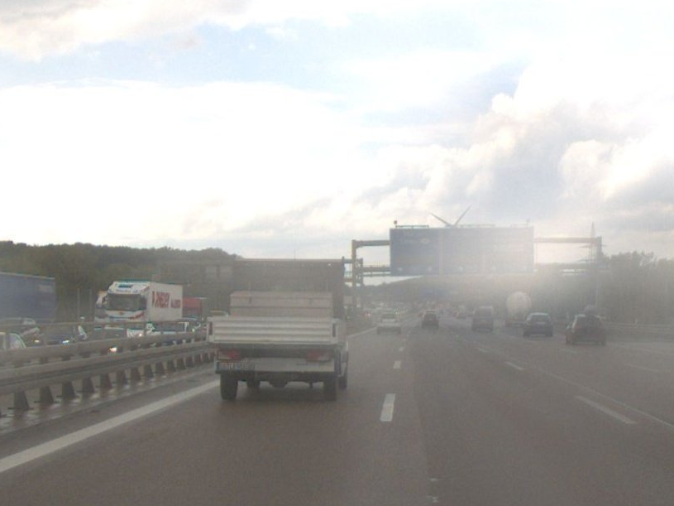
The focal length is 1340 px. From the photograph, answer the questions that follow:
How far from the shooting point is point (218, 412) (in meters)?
19.9

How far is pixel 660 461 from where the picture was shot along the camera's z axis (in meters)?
13.3

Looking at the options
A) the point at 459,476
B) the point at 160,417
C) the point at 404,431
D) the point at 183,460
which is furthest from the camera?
the point at 160,417

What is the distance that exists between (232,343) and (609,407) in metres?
6.10

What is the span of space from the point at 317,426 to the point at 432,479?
5.46 metres

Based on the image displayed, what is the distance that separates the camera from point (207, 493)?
11.2 meters

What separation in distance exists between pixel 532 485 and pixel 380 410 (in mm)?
8382

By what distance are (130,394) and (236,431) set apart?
6013 mm

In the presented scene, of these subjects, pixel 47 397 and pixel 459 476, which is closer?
pixel 459 476

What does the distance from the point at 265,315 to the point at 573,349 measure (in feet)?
117

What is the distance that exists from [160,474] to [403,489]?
2.46m

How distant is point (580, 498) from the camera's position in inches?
423

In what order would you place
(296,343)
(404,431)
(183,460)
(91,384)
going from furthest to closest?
(91,384), (296,343), (404,431), (183,460)

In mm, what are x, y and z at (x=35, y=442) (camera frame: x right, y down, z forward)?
(-3384, 2044, 15369)

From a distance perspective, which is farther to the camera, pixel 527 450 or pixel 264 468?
pixel 527 450

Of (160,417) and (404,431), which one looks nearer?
(404,431)

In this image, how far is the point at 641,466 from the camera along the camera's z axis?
13.1m

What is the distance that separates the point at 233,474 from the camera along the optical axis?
41.1 feet

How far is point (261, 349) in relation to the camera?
2001 centimetres

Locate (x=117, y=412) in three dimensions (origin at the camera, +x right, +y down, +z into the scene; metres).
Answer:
(-3.21, 2.23, 19.81)

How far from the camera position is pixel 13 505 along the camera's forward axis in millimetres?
10461

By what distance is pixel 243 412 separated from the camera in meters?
20.1

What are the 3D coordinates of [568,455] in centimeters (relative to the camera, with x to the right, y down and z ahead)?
(247, 206, 1407)
